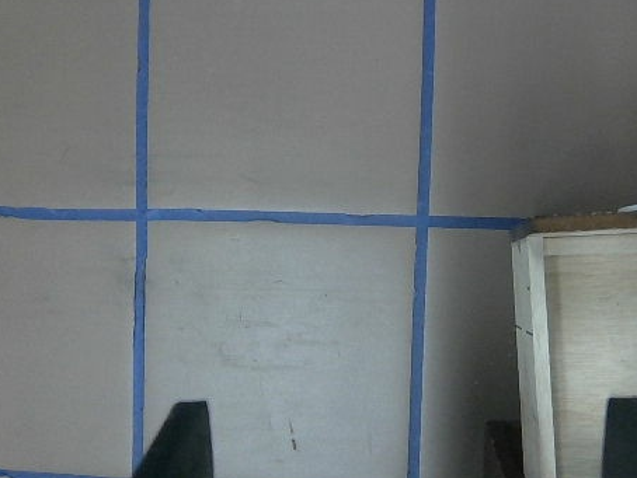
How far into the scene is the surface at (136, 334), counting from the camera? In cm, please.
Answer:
57.4 cm
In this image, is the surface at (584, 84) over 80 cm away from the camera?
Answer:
no
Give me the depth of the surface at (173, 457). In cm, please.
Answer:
12.0 cm
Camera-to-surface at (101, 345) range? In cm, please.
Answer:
57.9 cm
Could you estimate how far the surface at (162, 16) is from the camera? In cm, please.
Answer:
56.2 cm
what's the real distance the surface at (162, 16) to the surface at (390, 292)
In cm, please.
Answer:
30.1 cm
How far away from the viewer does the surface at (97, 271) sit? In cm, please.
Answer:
57.8 cm
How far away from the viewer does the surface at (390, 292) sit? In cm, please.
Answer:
54.0 cm
